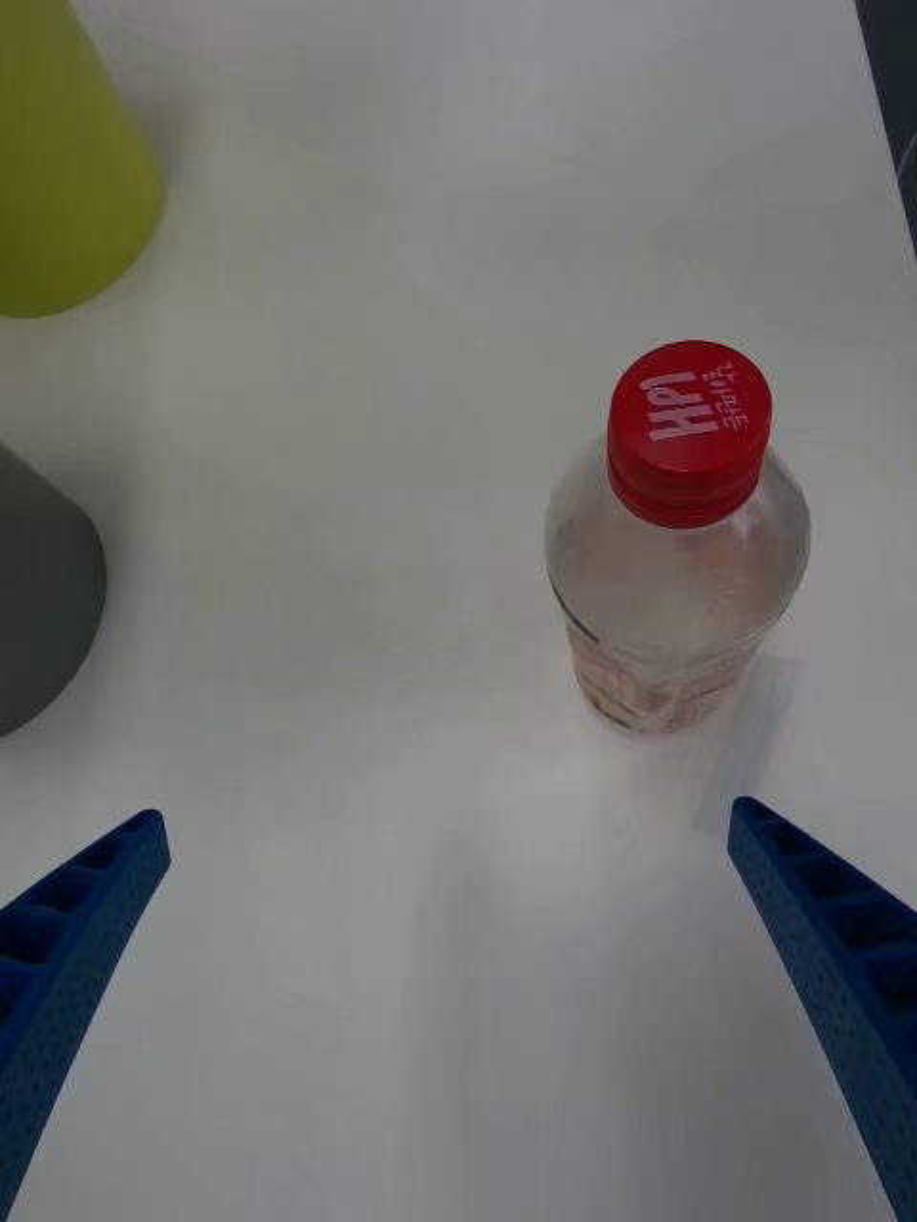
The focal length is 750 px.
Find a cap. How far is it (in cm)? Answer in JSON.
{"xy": [682, 434], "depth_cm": 13.9}
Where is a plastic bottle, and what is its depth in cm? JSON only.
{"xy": [667, 558], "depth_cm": 17.0}
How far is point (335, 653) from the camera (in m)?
0.370
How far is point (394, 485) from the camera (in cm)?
39.1
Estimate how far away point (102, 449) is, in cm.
43.8
